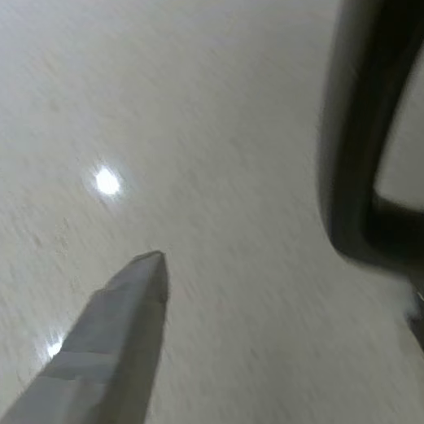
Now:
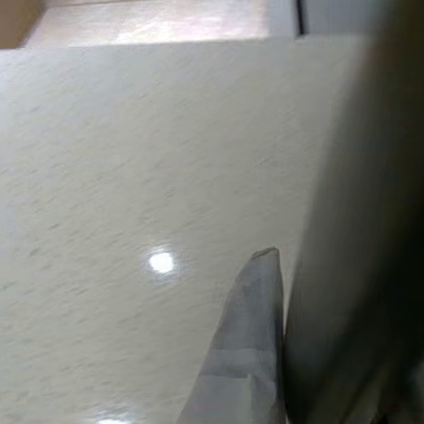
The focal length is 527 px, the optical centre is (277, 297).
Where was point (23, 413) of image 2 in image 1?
[73, 245]
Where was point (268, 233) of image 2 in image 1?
[283, 96]
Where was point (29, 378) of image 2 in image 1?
[74, 216]
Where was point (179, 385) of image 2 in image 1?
[214, 219]
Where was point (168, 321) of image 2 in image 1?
[198, 169]
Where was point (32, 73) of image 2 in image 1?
out of view
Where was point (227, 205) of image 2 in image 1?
[243, 71]
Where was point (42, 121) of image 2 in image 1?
out of view
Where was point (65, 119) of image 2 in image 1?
out of view
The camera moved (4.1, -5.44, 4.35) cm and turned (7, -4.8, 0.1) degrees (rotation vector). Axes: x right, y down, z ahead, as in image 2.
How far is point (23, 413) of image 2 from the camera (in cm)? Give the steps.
Same point in image 1: (73, 245)
Lens distortion: small
With the camera's turn undone = (73, 245) rotated by (-7, 4.8, -0.1) degrees = (123, 310)
Parallax in y = 310 - 413 = -103 px
Pixels from centre = 310 - 297 = 13 px
Depth = (focal length * move down - pixels from centre * move ahead) / parallax = (527 * (-5.44) - 13 * 4.35) / (-103) = (-2866.88 - 56.55) / (-103) = -2923.43 / (-103) = 28.4 cm
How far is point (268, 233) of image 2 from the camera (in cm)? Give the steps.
Same point in image 1: (283, 96)
Lens distortion: small
With the camera's turn undone = (283, 96) rotated by (-7, 4.8, -0.1) degrees = (326, 166)
Parallax in y = 166 - 233 = -67 px
Pixels from centre = 166 - 297 = -131 px
Depth = (focal length * move down - pixels from centre * move ahead) / parallax = (527 * (-5.44) - (-131) * 4.35) / (-67) = (-2866.88 - (-569.85)) / (-67) = -2297.03 / (-67) = 34.3 cm
